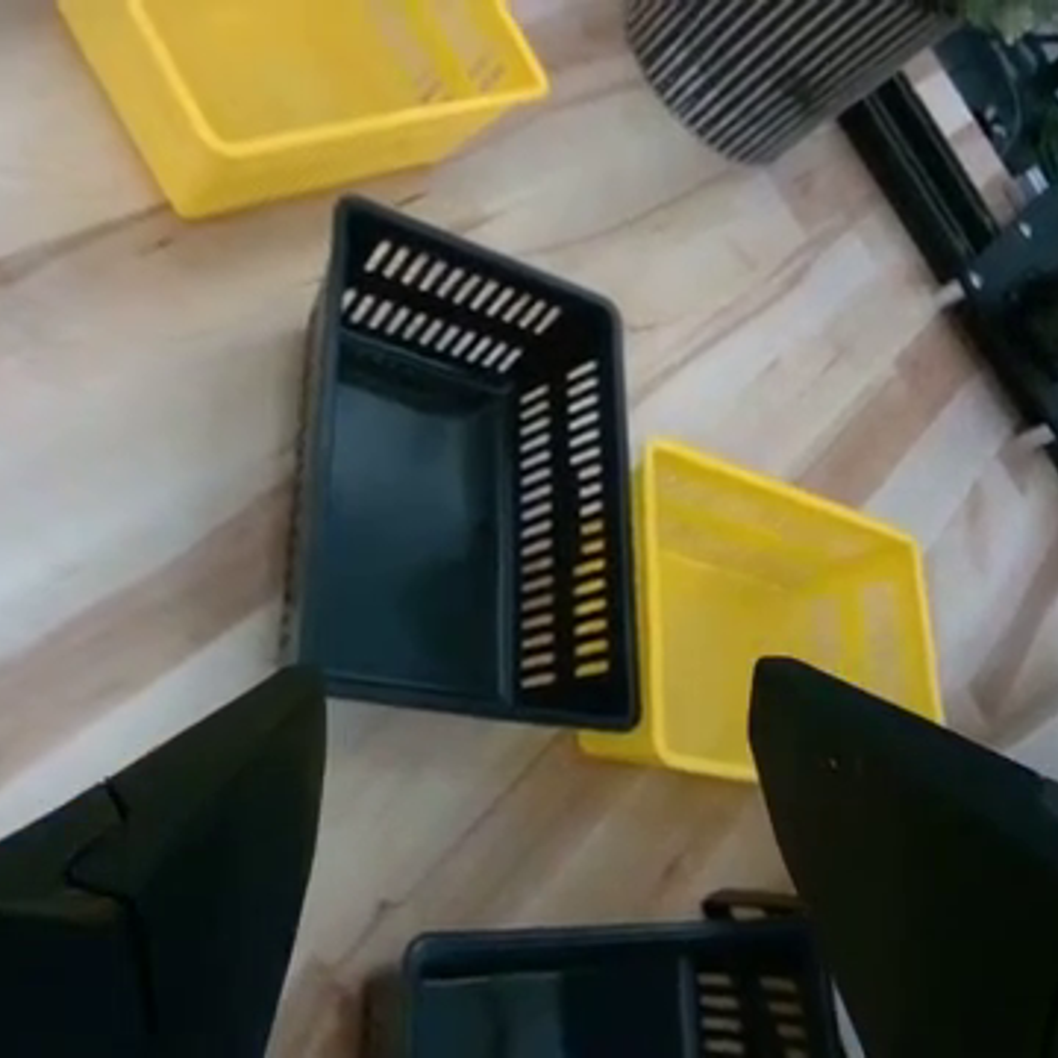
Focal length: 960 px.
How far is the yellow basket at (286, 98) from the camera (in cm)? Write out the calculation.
Actual size ~ 13.5 cm
Edge pixels: (116, 108), (509, 108)
Apparent size = 509 - 116 = 393 px
Depth = focal length * actual size / apparent size = 960 * 13.5 / 393 = 33.0 cm
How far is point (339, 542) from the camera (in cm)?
31.8
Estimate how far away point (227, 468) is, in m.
0.306
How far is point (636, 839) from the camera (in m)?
0.348
